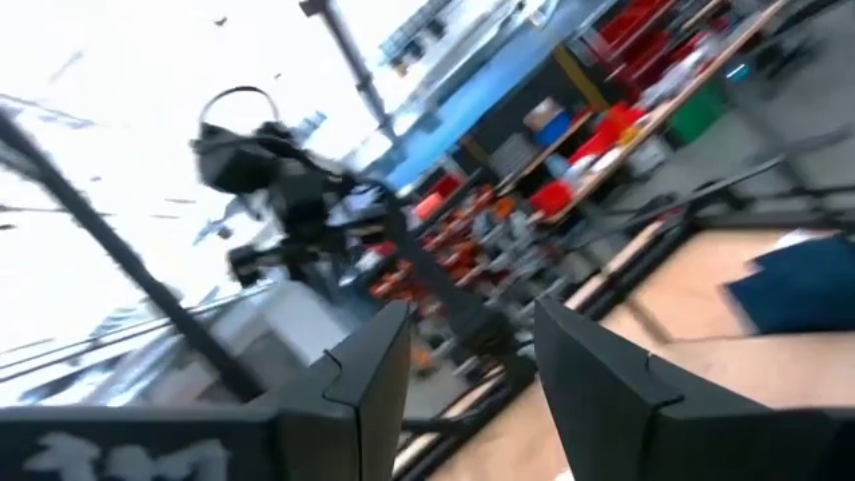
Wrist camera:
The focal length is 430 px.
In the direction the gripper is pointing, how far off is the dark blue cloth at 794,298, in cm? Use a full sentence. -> The forward distance from the fingertips along the tool axis to the dark blue cloth at 794,298 is 19.7 centimeters.
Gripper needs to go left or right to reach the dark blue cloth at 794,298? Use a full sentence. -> To bring the tool in line with the dark blue cloth at 794,298, nudge it right.
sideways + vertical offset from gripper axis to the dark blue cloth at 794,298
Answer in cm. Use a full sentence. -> The sideways and vertical offset from the gripper's axis to the dark blue cloth at 794,298 is 26.9 centimeters to the right and 9.9 centimeters down.
